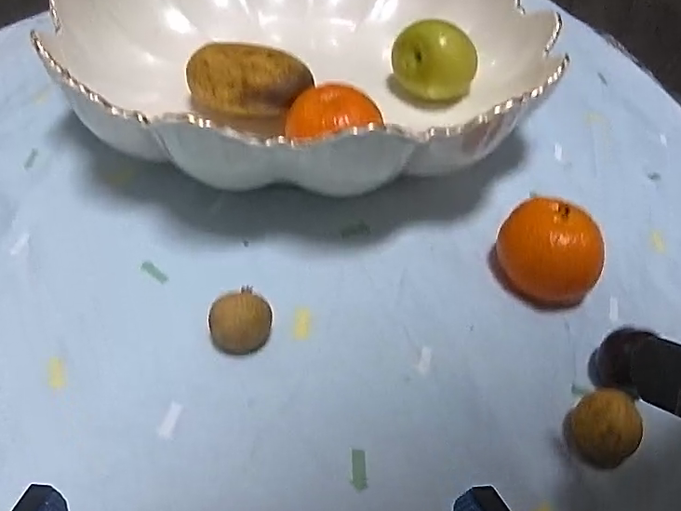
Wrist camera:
Query: between the green apple near 433,57 and the small tan fruit near 236,317 which is further from camera
Result: the green apple
Query: how wide the small tan fruit near 236,317 is? In centimetres, please.
Result: 2 centimetres
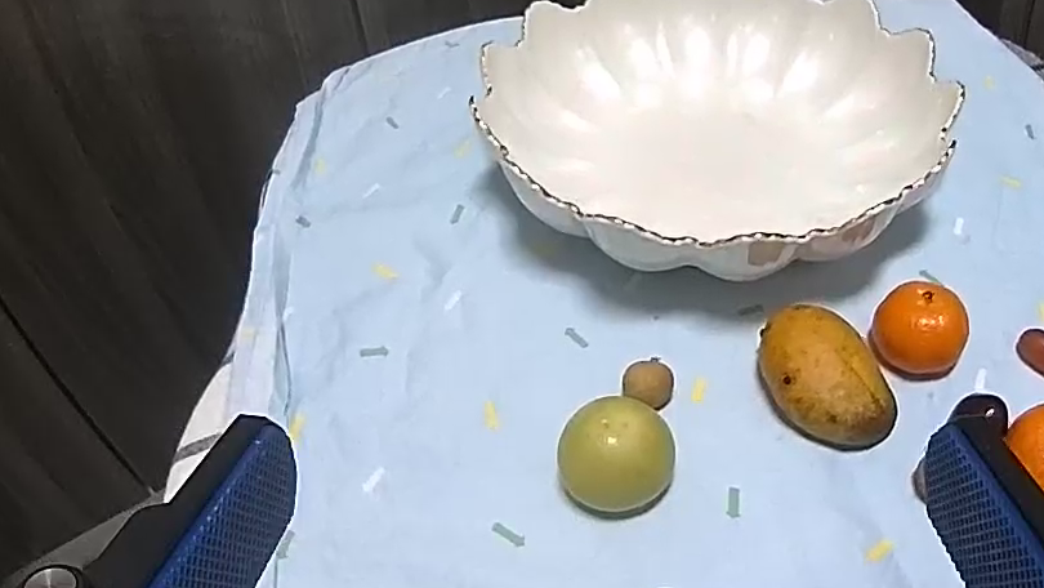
Query: between the green round fruit near 615,454 and the white scalloped bowl near 708,123 which is further from camera
Result: the white scalloped bowl
Query: how wide the green round fruit near 615,454 is? In centimetres, please.
Result: 5 centimetres
